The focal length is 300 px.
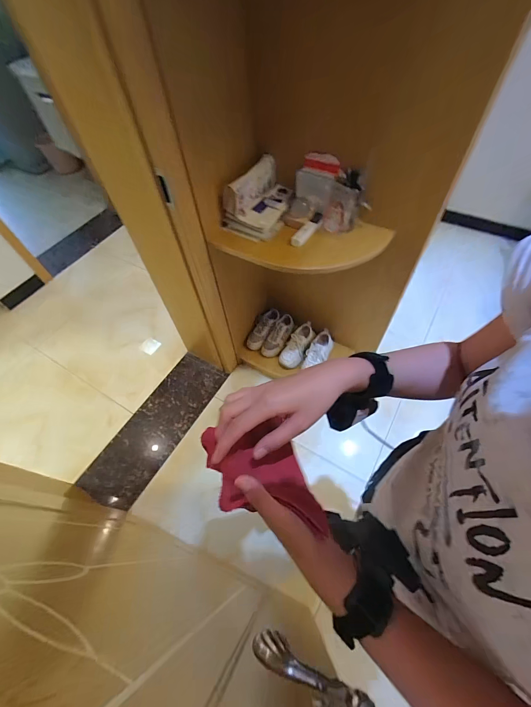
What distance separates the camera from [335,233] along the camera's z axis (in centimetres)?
90.3

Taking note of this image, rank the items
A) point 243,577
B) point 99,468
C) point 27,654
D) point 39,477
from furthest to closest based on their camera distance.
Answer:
1. point 99,468
2. point 39,477
3. point 243,577
4. point 27,654

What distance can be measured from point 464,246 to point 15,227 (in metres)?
2.997

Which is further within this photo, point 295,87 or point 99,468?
point 99,468

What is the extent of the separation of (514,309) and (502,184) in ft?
6.161

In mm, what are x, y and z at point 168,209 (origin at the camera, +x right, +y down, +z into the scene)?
(-272, -403, 844)

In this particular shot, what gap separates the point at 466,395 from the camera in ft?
0.866

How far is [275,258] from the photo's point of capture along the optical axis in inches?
35.85

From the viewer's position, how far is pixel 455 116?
71.8 centimetres

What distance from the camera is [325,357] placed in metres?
1.352

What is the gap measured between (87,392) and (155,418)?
39.6 cm

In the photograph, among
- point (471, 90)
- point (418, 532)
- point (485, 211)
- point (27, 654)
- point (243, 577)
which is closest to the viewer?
point (27, 654)

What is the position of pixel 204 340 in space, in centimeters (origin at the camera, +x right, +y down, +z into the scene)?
(-29.3, -6.0, 143.5)

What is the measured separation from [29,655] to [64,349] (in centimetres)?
161.2

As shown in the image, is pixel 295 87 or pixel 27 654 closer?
pixel 27 654

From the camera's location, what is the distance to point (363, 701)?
0.256 meters

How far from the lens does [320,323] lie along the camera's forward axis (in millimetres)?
1456

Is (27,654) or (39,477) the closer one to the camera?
(27,654)

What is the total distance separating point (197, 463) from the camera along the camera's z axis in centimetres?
126.0

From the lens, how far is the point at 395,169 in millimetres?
813

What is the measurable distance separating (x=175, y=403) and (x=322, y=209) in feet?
3.455

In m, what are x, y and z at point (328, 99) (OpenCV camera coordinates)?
(0.171, -0.696, 0.822)

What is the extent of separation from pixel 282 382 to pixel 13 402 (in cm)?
169.1
